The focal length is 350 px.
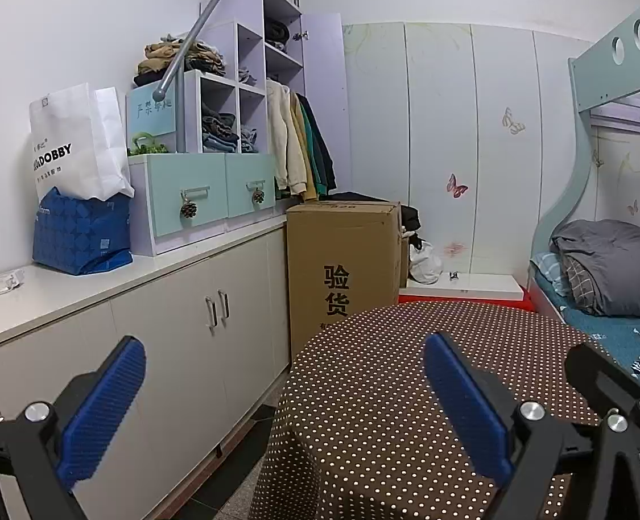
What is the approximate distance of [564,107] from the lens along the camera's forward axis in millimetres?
1471

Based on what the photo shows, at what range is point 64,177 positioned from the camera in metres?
0.701

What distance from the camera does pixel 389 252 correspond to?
133.8 cm

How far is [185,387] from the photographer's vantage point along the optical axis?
0.923 metres

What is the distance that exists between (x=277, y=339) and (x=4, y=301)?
111.1 cm

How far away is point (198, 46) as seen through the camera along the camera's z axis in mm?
1052

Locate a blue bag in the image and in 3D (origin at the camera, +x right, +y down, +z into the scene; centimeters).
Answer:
(81, 235), at (-59.7, -5.3, 73.0)

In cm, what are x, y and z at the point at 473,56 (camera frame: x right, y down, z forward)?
(89.8, -111.5, 158.7)

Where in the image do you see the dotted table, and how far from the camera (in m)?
(400,372), 0.496 m

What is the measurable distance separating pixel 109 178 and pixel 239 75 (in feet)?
2.877

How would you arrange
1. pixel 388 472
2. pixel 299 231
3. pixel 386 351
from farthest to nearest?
pixel 299 231 → pixel 386 351 → pixel 388 472

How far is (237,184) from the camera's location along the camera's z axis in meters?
1.274

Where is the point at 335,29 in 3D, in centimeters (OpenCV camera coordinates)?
(12.5, -134.5, 173.6)

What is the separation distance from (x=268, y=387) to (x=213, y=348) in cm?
49.4

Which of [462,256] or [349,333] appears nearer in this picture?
[349,333]

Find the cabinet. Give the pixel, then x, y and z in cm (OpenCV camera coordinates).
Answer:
(166,332), at (-39.7, 19.7, 84.3)

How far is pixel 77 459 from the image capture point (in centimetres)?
5.8

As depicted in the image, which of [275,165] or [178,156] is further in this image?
[275,165]

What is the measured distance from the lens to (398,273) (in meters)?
1.556

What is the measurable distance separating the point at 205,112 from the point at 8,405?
1.086 m
